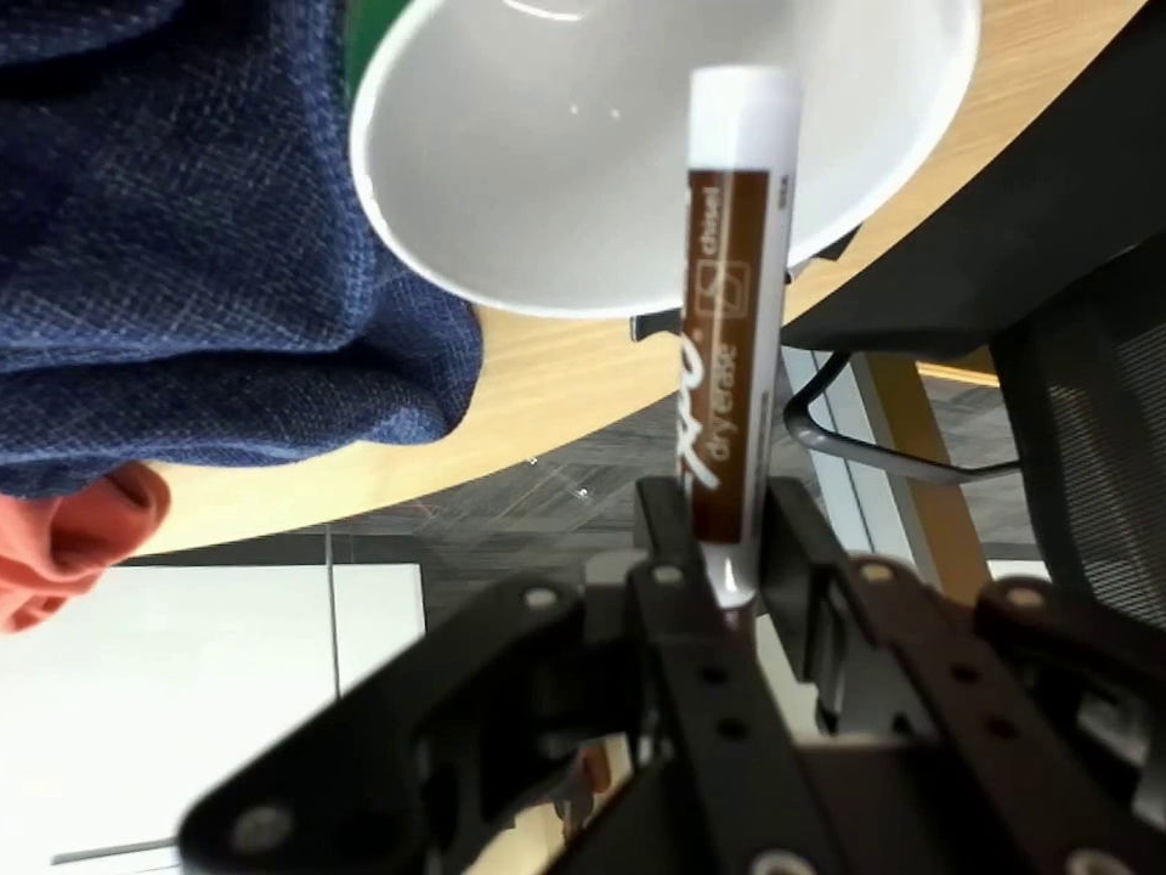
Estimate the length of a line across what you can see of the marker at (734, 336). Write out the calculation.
Real span ≈ 1.6 cm
Endpoints: (682, 335), (778, 338)
Span in the image = sqrt((778 - 682)^2 + (338 - 335)^2) = 96 px
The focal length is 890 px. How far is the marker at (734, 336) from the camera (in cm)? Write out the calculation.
Depth = focal length * real span / span in the image = 890 * 1.6 / 96 = 14.8 cm
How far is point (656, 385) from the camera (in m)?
0.511
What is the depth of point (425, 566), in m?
4.131
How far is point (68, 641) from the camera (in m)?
3.189
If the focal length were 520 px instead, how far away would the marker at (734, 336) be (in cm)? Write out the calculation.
Depth = focal length * real span / span in the image = 520 * 1.6 / 96 = 8.7 cm
